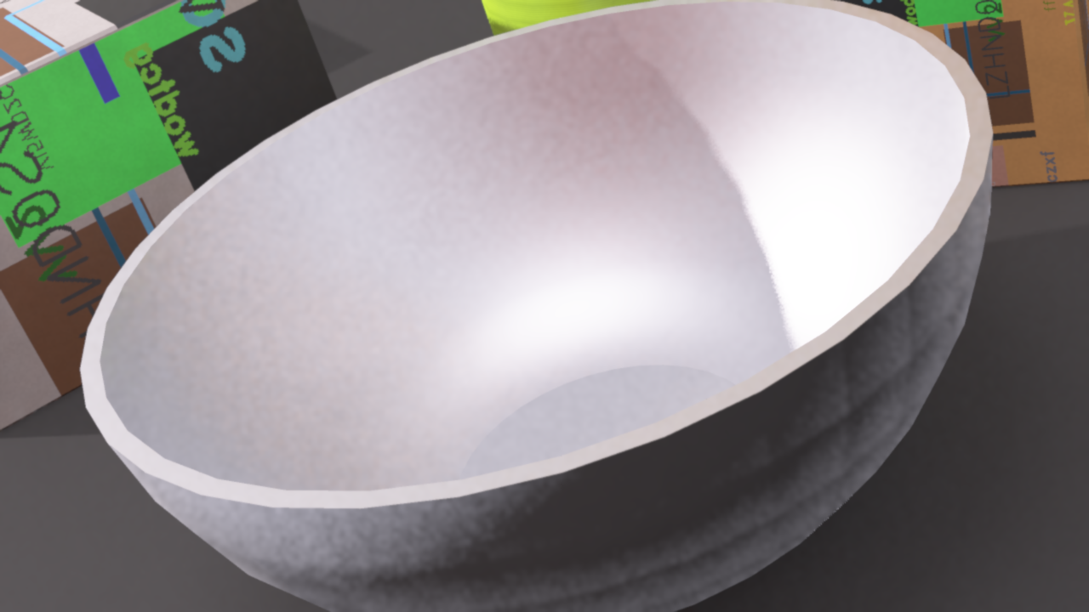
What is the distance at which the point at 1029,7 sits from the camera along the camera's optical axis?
10.63 inches

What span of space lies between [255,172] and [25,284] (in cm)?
8.2

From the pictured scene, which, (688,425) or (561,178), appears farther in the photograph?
(561,178)

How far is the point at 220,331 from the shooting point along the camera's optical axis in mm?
256

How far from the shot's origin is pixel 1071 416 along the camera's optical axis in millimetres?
233

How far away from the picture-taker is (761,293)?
267mm

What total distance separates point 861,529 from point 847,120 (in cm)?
7.1

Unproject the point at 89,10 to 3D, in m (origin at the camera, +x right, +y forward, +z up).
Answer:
(-0.101, 0.330, 0.065)

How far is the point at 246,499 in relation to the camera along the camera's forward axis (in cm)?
17.8

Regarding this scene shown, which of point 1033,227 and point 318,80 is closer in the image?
point 1033,227

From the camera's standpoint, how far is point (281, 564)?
0.186 meters

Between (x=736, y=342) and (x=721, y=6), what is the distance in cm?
6.0

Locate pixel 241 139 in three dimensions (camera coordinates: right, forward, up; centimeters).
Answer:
(-6.8, 33.7, 3.8)

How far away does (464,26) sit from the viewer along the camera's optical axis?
45.9 centimetres

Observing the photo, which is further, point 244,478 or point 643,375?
point 643,375

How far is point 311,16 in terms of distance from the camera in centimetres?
51.0

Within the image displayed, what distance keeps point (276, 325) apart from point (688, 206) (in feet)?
0.259
